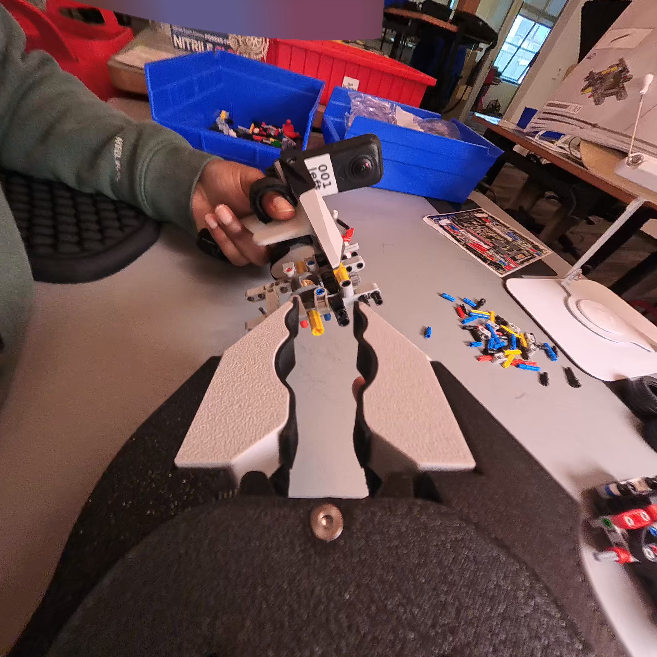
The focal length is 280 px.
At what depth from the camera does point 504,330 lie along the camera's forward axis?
31.4cm

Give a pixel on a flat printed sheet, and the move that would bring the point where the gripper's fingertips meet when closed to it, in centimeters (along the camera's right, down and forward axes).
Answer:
[487,240], offset (27.5, -13.9, 32.6)

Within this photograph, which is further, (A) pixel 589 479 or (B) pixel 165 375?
(A) pixel 589 479

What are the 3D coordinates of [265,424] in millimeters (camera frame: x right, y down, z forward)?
(-16, 25, 71)

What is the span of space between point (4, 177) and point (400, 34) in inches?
157.07

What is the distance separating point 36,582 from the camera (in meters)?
0.123

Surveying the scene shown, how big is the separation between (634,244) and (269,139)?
386.7 centimetres

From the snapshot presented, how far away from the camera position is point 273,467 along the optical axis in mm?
75

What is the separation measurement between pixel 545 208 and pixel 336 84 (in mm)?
2569

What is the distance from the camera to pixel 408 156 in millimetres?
472

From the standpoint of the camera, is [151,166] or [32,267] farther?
[151,166]

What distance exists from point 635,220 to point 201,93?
6.711ft

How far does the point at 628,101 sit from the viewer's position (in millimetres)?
296

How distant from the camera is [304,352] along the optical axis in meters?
0.238

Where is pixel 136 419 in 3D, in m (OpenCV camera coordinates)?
(-0.122, 0.058, 0.175)

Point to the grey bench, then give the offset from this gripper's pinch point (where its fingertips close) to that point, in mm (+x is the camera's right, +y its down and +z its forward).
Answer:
[409, 248], offset (116, -100, 243)

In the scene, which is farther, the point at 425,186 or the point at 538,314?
the point at 425,186

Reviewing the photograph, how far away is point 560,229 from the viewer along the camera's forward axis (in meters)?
1.482

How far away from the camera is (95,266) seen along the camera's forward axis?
233mm
